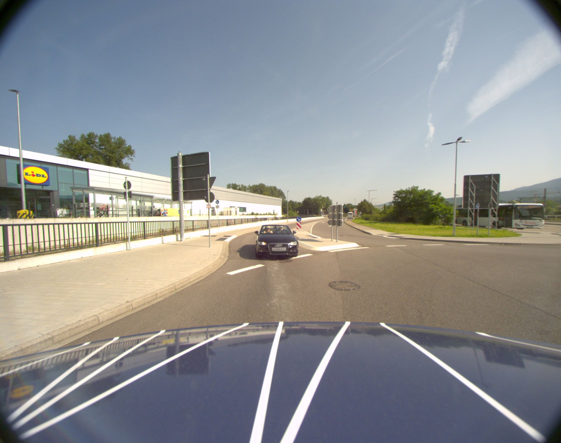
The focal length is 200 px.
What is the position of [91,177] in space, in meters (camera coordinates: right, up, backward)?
(-23.84, 5.77, -24.69)

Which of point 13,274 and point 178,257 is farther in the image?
point 178,257

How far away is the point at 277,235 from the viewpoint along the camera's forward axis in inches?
384

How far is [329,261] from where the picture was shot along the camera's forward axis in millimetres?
8198

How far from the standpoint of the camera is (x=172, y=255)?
29.6 feet

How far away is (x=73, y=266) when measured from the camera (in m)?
6.56

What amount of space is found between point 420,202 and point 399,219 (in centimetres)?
707

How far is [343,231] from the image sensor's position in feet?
86.7

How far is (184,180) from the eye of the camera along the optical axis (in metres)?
12.5

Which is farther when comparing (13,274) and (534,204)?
(534,204)

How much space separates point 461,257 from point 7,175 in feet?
120

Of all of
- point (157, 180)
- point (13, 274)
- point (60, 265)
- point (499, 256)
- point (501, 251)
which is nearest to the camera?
point (13, 274)

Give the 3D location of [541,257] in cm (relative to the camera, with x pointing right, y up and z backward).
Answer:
(1208, -155, -916)

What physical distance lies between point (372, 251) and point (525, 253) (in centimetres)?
750

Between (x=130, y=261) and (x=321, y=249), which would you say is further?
(x=321, y=249)

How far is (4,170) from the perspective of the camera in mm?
18776

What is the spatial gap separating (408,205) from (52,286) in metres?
42.7

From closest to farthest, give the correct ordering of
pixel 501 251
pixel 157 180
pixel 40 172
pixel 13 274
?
pixel 13 274 < pixel 501 251 < pixel 40 172 < pixel 157 180

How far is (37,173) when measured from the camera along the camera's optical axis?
2039 centimetres

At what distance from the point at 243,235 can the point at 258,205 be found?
46.3 metres

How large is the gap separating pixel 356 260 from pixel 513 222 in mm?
26343

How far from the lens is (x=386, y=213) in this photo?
51504 millimetres

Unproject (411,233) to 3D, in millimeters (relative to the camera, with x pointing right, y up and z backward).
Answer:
(13411, -1033, -20321)
